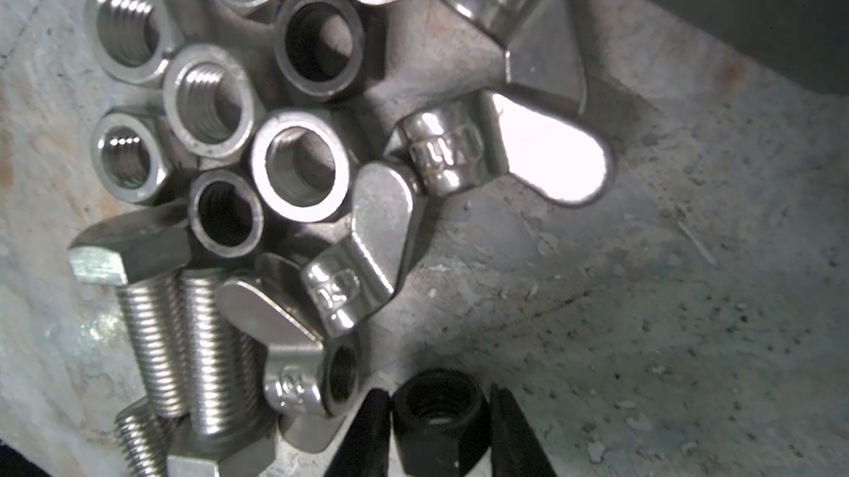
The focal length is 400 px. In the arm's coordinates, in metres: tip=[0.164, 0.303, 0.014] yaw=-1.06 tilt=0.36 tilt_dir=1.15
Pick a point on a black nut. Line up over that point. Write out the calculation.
Black nut: at (438, 403)
Spot straight below the gripper: (431, 411)
Offset right in the image ≈ 0.002 m
Offset up in the image ≈ 0.001 m
Image right, in the arm's axes = (cos(yaw), sin(yaw)) = (cos(-1.06), sin(-1.06)) = (0.489, -0.872)
Image up, in the arm's axes = (-sin(yaw), cos(yaw)) = (0.872, 0.489)
Move = offset right * image right + offset up * image up = 0.002 * (0.489, -0.872) + 0.001 * (0.872, 0.489) = (0.002, -0.001) m
New position = tip + move = (0.164, 0.303) + (0.002, -0.001) = (0.166, 0.302) m
Distance to move = sqrt(0.002^2 + (-0.001)^2) = 0.002 m
Already lined up (within 0.02 m)? 0.002 < 0.02, so yes
